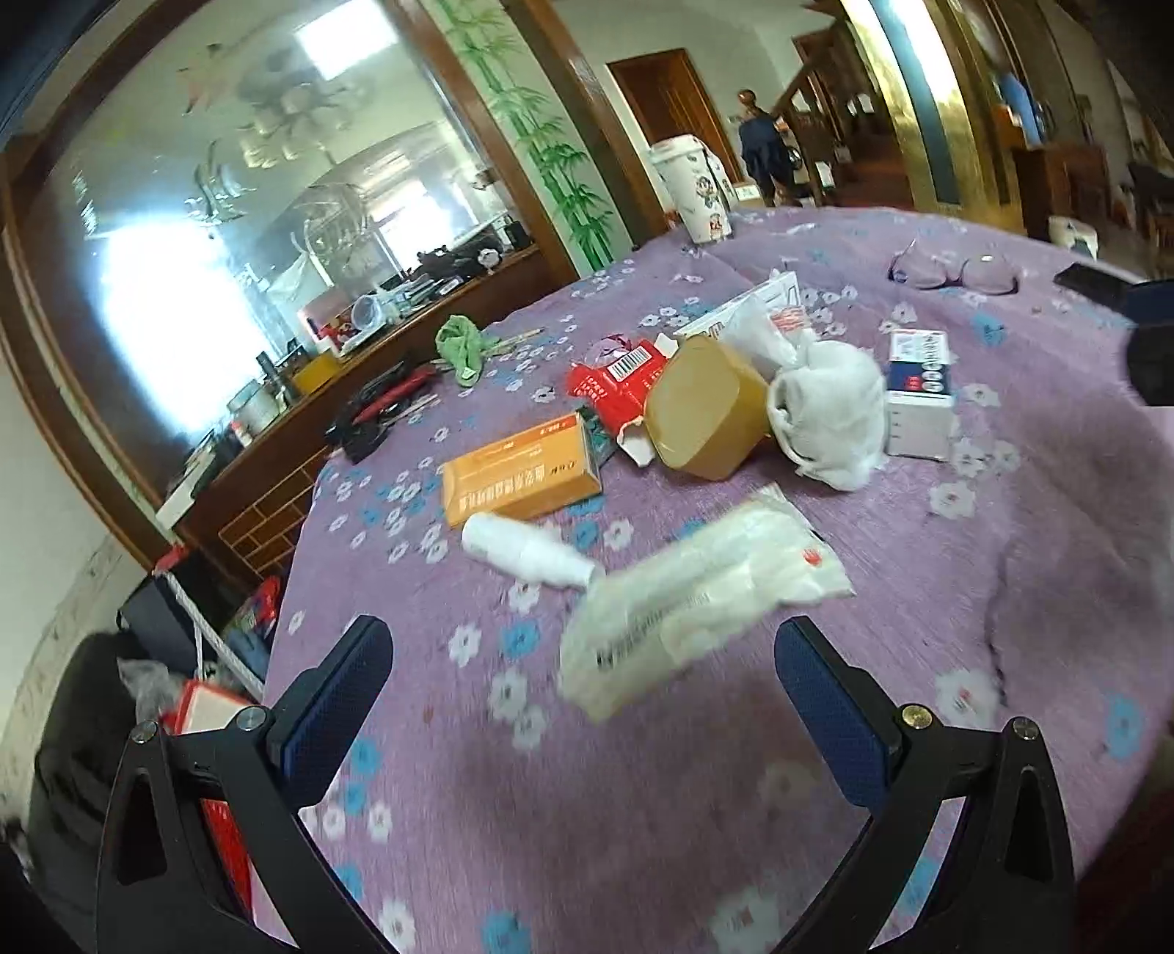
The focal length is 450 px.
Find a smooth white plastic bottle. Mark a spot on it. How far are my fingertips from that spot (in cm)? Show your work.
Where the fingertips would meet: at (583, 606), depth ~ 13.1 cm
Smooth white plastic bottle: at (522, 547), depth ~ 23.1 cm
Forward = object depth - fingertip depth = 23.1 - 13.1 = 10.0 cm
Right of the fingertips ~ -3.2 cm
Down from the fingertips ~ -0.4 cm
Distance = sqrt(forward**2 + right**2 + down**2) = sqrt(10.0**2 + (-3.2)**2 + (-0.4)**2) = 10.5 cm
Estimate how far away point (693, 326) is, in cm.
29.4
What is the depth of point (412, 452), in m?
0.481
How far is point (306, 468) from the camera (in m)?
0.879
